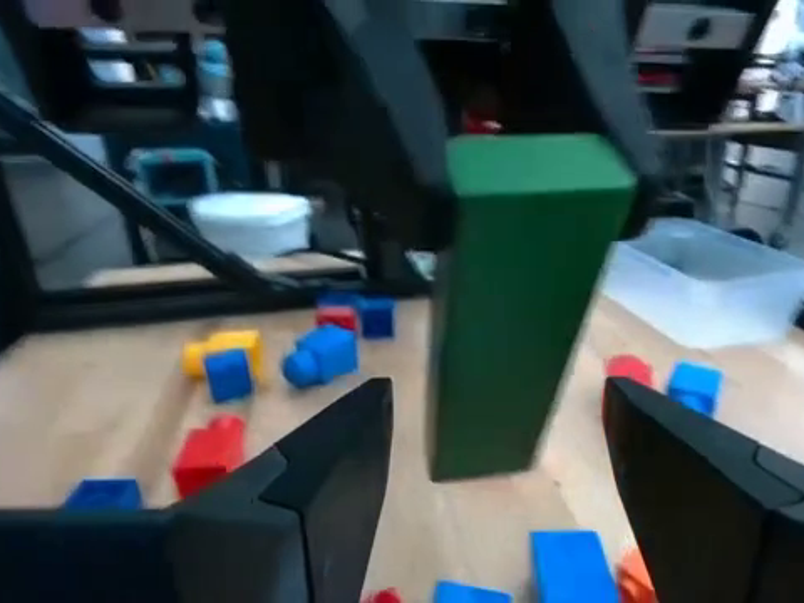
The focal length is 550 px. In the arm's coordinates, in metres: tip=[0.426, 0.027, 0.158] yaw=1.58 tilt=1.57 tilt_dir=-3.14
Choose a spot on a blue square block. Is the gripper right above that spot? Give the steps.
Blue square block: pixel (226, 365)
Where the gripper would land: (497, 445)
Gap right in the picture ≈ -0.180 m
Gap up in the picture ≈ 0.266 m
Picture right, in the arm's axes = (cos(yaw), sin(yaw)) = (cos(1.58), sin(1.58)) = (-0.009, 1.000)
Picture up, in the arm's axes = (-sin(yaw), cos(yaw)) = (-1.000, -0.009)
Move = gap right · picture right + gap up · picture up = -0.180 · (-0.009, 1.000) + 0.266 · (-1.000, -0.009) = (-0.264, -0.182) m
Target = tip + move = (0.426, 0.027) + (-0.264, -0.182) = (0.162, -0.155) m
Length of the move = √((-0.264)² + (-0.182)²) = 0.321 m
Lined up (within 0.02 m)? 0.321 ≥ 0.02, so no
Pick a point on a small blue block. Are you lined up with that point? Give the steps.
Small blue block: pixel (572, 572)
Where the gripper would land: (497, 445)
Gap right in the picture ≈ 0.035 m
Gap up in the picture ≈ 0.078 m, ignoring height (the point only appears below the landing spot because of the viewpoint)
Picture right, in the arm's axes = (cos(yaw), sin(yaw)) = (cos(1.58), sin(1.58)) = (-0.009, 1.000)
Picture up, in the arm's axes = (-sin(yaw), cos(yaw)) = (-1.000, -0.009)
Move = gap right · picture right + gap up · picture up = 0.035 · (-0.009, 1.000) + 0.078 · (-1.000, -0.009) = (-0.078, 0.034) m
Target = tip + move = (0.426, 0.027) + (-0.078, 0.034) = (0.348, 0.061) m
Length of the move = √((-0.078)² + 0.034²) = 0.085 m
Lined up (within 0.02 m)? 0.085 ≥ 0.02, so no
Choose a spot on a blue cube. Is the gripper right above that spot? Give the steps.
Blue cube: pixel (695, 382)
Where the gripper would land: (497, 445)
Gap right in the picture ≈ 0.151 m
Gap up in the picture ≈ 0.226 m
Picture right, in the arm's axes = (cos(yaw), sin(yaw)) = (cos(1.58), sin(1.58)) = (-0.009, 1.000)
Picture up, in the arm's axes = (-sin(yaw), cos(yaw)) = (-1.000, -0.009)
Move = gap right · picture right + gap up · picture up = 0.151 · (-0.009, 1.000) + 0.226 · (-1.000, -0.009) = (-0.227, 0.149) m
Target = tip + move = (0.426, 0.027) + (-0.227, 0.149) = (0.199, 0.176) m
Length of the move = √((-0.227)² + 0.149²) = 0.272 m
Lined up (within 0.02 m)? 0.272 ≥ 0.02, so no
